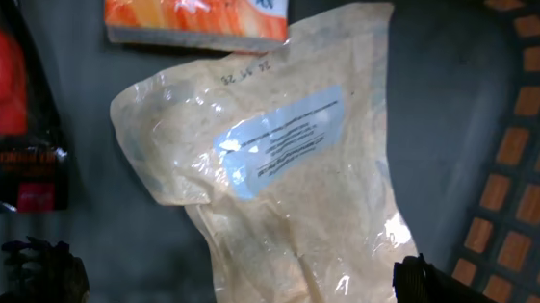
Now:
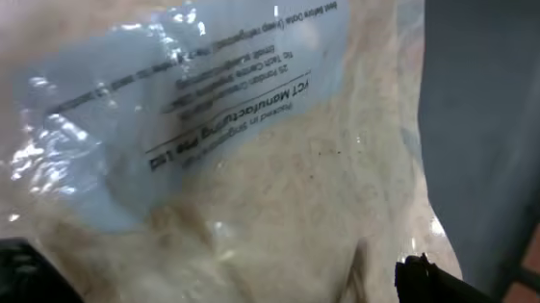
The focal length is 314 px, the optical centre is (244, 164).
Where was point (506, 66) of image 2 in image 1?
[439, 124]
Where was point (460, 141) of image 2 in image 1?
[414, 168]
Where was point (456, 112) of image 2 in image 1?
[410, 150]
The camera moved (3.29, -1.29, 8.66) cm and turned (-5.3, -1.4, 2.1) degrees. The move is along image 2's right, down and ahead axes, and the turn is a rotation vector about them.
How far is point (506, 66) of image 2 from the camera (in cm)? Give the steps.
Same point in image 1: (439, 124)
Lens distortion: small
Without the rotation = (439, 124) rotated by (5.3, 1.4, -2.1) degrees = (451, 86)
Parallax in x = 451 - 506 = -55 px
Pixels from centre = 451 - 244 = 207 px
Depth = (focal length * move right - pixels from centre * move ahead) / parallax = (314 * 3.29 - 207 * 8.66) / (-55) = (1033.06 - 1792.62) / (-55) = -759.56 / (-55) = 13.8 cm
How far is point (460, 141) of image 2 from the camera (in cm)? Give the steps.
Same point in image 1: (414, 168)
Lens distortion: small
Without the rotation = (414, 168) rotated by (5.3, 1.4, -2.1) degrees = (424, 132)
Parallax in x = 424 - 460 = -36 px
Pixels from centre = 424 - 244 = 180 px
Depth = (focal length * move right - pixels from centre * move ahead) / parallax = (314 * 3.29 - 180 * 8.66) / (-36) = (1033.06 - 1558.8) / (-36) = -525.74 / (-36) = 14.6 cm
